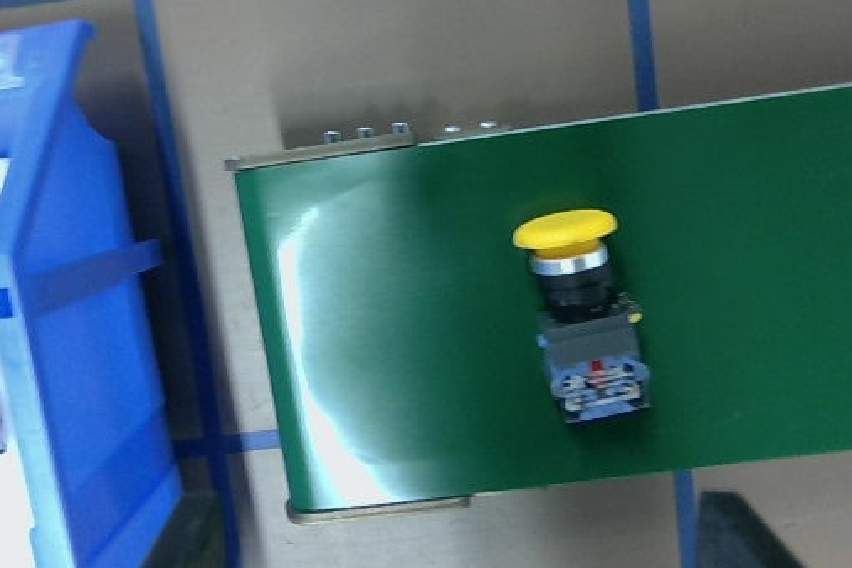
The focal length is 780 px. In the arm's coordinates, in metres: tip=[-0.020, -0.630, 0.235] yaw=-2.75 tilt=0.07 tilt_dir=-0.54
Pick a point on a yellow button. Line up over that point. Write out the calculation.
Yellow button: pixel (563, 234)
Spot straight below the gripper: (455, 343)
Offset right in the image ~ 0.042 m
Offset up in the image ~ 0.047 m
Image right, in the arm's axes = (cos(yaw), sin(yaw)) = (cos(-2.75), sin(-2.75)) = (-0.924, -0.382)
Image up, in the arm's axes = (-sin(yaw), cos(yaw)) = (0.382, -0.924)
Move = offset right * image right + offset up * image up = 0.042 * (-0.924, -0.382) + 0.047 * (0.382, -0.924) = (-0.021, -0.059) m
New position = tip + move = (-0.020, -0.630) + (-0.021, -0.059) = (-0.041, -0.689) m
Length of the move = sqrt((-0.021)**2 + (-0.059)**2) = 0.063 m
Lined up already (within 0.02 m)? 0.063 >= 0.02, so no
